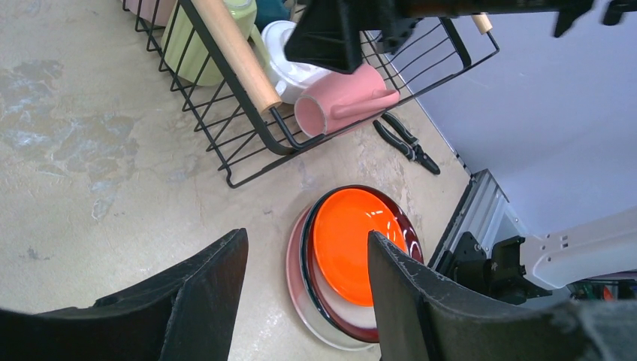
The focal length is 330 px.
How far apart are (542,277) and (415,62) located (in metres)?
0.469

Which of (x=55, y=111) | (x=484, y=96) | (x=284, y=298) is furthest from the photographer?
(x=484, y=96)

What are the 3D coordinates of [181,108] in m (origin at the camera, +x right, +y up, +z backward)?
(-0.171, 0.089, -0.391)

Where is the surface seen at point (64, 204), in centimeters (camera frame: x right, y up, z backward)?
(-24.2, -2.1, -30.0)

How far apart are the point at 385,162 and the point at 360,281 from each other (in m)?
0.237

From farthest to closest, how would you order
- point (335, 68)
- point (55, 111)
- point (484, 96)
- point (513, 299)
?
point (484, 96) > point (513, 299) > point (55, 111) > point (335, 68)

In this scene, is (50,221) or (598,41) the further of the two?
(598,41)

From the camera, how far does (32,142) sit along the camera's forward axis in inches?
11.84

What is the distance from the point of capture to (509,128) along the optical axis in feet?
2.192

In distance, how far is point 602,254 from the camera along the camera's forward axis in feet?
1.194

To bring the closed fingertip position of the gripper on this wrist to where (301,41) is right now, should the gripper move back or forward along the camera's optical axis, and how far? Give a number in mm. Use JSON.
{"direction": "forward", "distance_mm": 120}

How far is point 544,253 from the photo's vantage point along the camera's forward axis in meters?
0.424

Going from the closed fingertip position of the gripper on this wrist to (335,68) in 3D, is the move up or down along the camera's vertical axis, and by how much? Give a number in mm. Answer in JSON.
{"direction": "up", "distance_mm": 114}

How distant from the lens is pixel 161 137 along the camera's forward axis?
1.208 feet

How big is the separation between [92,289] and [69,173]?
113 mm

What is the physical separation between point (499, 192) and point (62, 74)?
2.666ft

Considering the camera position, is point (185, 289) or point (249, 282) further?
point (249, 282)

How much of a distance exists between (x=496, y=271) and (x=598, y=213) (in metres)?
0.364

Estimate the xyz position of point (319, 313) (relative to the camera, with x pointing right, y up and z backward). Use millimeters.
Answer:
(-3, -155, -379)

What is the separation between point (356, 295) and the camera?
388mm

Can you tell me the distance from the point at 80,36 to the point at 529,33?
668mm

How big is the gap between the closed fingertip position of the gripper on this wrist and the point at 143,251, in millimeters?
252

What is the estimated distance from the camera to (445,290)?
0.261 feet

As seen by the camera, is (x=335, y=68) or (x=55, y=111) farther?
(x=55, y=111)

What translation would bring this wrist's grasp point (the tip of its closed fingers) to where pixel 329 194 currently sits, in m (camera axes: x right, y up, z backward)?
(0.016, 0.008, -0.278)

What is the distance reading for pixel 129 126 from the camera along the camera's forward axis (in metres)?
0.352

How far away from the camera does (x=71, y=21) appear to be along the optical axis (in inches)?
13.82
